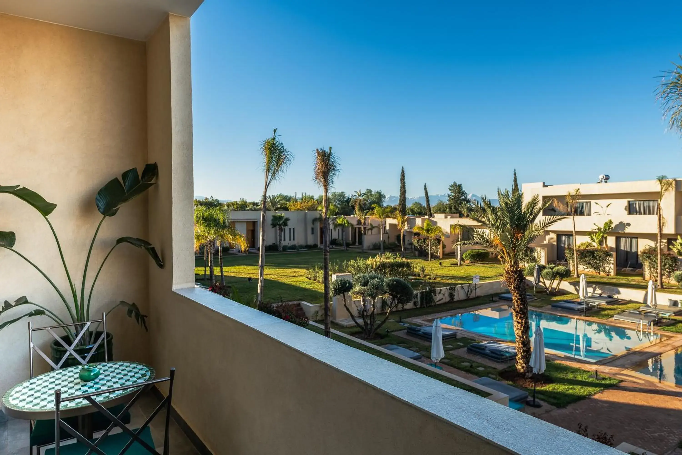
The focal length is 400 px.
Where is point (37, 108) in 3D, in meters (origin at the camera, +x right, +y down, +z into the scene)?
(-2.84, -1.11, 3.70)

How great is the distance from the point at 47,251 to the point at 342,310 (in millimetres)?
12556

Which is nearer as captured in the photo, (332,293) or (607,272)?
(332,293)

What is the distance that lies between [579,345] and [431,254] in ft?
64.3

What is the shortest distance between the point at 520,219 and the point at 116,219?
32.1 ft

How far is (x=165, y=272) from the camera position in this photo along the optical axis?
363 centimetres

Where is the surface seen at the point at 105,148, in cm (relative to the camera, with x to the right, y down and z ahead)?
(-237, -79, 398)

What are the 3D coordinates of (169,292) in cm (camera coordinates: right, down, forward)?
(-153, 58, 352)

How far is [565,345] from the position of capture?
13344 mm

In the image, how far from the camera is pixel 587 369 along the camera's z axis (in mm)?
10844

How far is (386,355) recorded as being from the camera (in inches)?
412

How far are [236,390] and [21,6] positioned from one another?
3763mm

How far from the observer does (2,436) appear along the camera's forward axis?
3264 mm

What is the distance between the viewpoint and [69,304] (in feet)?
12.7

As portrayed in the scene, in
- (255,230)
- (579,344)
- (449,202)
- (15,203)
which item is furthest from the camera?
(449,202)

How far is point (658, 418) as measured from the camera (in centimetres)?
812

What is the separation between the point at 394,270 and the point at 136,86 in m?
18.3

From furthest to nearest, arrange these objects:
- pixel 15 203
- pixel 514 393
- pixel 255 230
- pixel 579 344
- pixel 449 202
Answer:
pixel 449 202
pixel 255 230
pixel 579 344
pixel 514 393
pixel 15 203

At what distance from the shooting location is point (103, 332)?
11.4 ft

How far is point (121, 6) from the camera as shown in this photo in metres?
3.42

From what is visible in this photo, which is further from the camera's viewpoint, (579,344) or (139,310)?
(579,344)

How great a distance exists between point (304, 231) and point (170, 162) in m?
34.3

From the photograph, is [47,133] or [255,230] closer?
[47,133]
